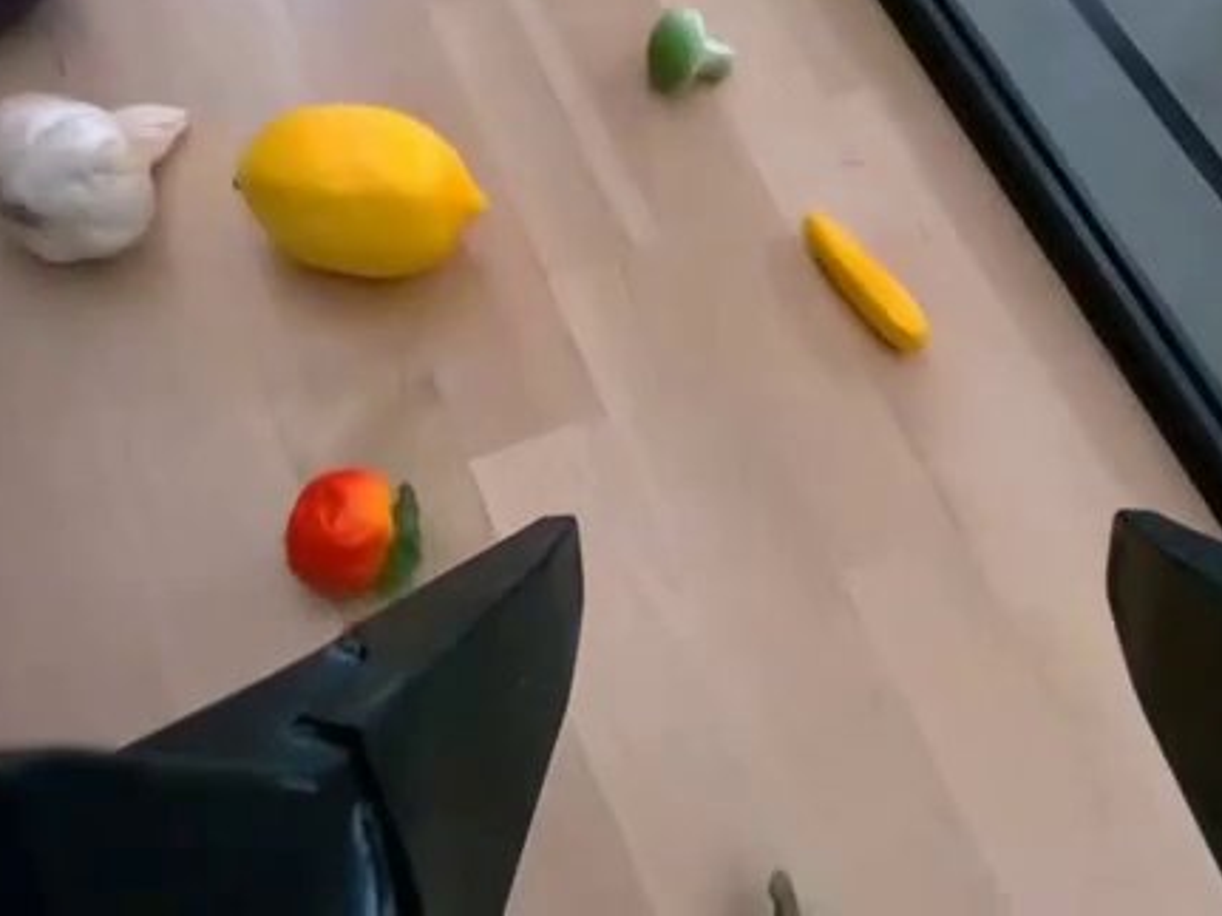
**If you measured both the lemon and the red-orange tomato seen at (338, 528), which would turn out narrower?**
The red-orange tomato.

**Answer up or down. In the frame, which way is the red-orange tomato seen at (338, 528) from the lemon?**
Down.

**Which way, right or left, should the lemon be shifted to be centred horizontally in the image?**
Right.

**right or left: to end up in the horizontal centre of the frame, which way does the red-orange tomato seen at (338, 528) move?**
Right.

